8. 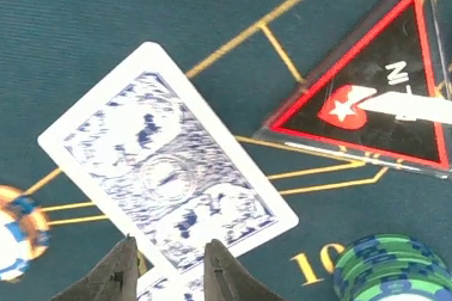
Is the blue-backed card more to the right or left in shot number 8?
Left
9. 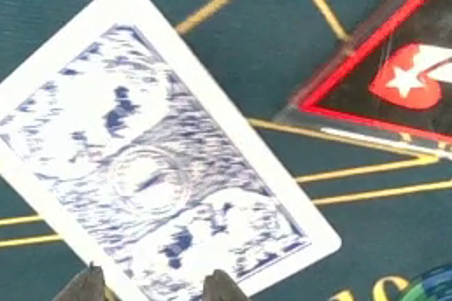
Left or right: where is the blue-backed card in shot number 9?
Left
